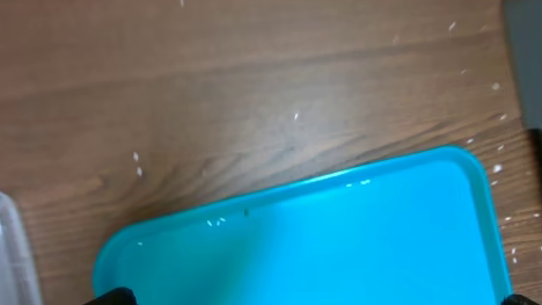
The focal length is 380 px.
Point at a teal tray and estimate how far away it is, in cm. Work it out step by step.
Pixel: (327, 278)
Opposite edges: (95, 271), (505, 263)
Size in pixels = sqrt((505 - 95)^2 + (271 - 263)^2) = 410 px
True size: about 41.9 cm
Depth = focal length * true size / size in pixels = 380 * 41.9 / 410 = 38.8 cm
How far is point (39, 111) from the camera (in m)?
0.34
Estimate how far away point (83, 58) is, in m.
0.34
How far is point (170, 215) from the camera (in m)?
0.35
